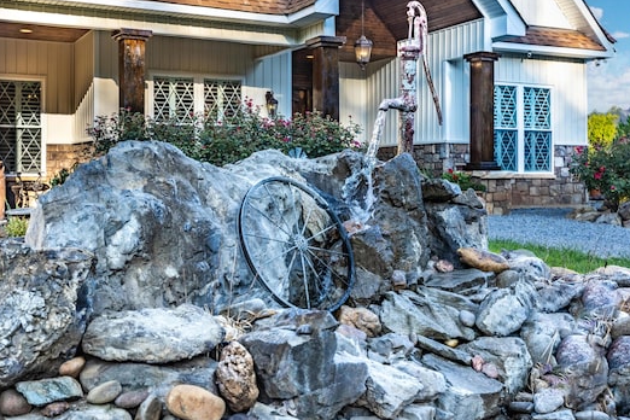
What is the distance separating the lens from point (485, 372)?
4.61 m

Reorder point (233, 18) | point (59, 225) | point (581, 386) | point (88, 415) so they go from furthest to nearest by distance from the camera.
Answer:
point (233, 18) > point (581, 386) > point (59, 225) > point (88, 415)

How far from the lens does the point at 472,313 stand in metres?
5.02

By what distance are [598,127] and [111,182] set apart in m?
20.1

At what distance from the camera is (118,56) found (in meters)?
11.1

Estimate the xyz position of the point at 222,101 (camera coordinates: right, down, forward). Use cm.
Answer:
(-160, -187, 1298)

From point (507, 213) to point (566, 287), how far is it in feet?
23.5

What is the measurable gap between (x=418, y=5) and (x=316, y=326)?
22.8 ft

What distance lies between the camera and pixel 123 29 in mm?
10495

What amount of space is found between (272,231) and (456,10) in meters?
8.64

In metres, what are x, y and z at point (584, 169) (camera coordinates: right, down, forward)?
(4.63, -0.69, 12.89)

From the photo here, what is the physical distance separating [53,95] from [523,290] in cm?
995

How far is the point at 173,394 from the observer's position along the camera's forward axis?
3222mm

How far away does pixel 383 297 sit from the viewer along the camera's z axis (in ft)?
16.8

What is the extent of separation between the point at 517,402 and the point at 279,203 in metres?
2.05

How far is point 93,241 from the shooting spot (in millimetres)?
3867

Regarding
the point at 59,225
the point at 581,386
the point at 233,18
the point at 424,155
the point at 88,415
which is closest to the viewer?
the point at 88,415

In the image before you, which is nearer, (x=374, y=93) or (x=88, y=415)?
(x=88, y=415)

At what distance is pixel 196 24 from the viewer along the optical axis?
1132cm

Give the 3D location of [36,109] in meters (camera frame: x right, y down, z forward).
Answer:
(-4.73, -1.71, 12.77)

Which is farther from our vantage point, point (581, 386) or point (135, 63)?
point (135, 63)

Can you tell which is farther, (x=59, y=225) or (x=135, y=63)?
(x=135, y=63)

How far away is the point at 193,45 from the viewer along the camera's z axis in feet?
41.6
